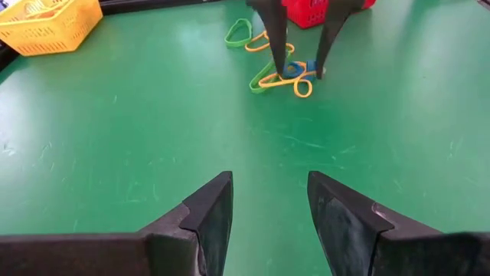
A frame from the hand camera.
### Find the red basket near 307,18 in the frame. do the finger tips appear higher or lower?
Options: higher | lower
lower

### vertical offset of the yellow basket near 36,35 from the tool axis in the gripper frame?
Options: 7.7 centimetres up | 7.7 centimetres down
7.7 centimetres up

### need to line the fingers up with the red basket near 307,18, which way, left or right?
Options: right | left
right

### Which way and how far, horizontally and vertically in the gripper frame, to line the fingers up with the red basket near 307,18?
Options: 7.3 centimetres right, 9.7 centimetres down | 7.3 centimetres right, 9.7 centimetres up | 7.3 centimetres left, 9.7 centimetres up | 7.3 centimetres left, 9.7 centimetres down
7.3 centimetres right, 9.7 centimetres up

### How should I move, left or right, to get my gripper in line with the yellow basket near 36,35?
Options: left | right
left

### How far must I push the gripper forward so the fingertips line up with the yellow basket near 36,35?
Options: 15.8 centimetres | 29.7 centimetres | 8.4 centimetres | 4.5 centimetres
29.7 centimetres

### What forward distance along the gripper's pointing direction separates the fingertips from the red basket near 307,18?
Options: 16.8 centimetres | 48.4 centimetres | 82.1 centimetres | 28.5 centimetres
28.5 centimetres

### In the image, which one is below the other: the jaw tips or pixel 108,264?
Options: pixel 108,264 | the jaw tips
pixel 108,264

